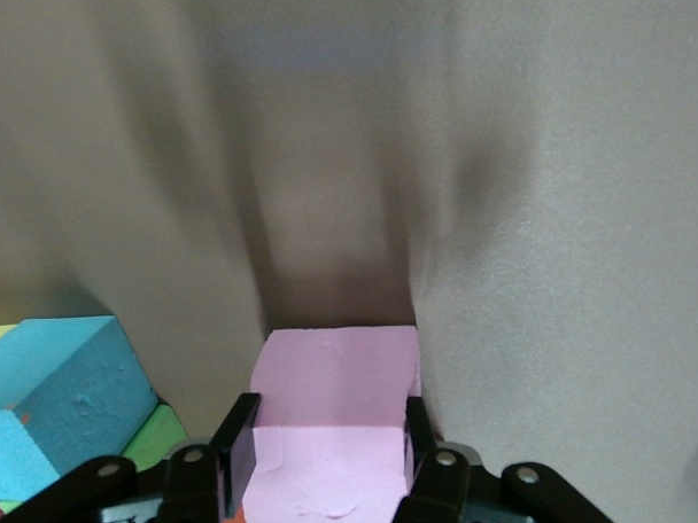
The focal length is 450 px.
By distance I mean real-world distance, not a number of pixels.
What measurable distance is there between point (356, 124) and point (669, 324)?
0.458 ft

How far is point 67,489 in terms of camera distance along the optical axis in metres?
0.100

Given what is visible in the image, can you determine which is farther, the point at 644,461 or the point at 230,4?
the point at 644,461

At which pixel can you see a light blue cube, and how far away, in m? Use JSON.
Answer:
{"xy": [64, 397], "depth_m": 0.195}

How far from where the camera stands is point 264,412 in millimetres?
148

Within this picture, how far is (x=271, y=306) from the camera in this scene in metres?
0.199

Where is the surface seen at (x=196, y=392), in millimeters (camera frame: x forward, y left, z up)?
(238, 81, -70)

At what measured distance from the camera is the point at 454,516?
8.6 cm

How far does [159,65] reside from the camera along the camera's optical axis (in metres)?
0.157

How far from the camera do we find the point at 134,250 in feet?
0.654

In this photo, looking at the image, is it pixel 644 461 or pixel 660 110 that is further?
pixel 644 461

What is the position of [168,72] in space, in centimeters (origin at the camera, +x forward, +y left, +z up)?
(15.8, 6.4, 6.7)

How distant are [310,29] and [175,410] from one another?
0.685 feet

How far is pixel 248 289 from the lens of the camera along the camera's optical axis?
0.197 metres

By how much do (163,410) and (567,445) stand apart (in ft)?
0.687

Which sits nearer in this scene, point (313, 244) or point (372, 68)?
point (372, 68)

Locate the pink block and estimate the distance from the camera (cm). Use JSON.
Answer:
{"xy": [333, 431], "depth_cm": 14.1}

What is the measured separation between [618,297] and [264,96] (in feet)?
0.489

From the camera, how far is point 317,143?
15.9 centimetres
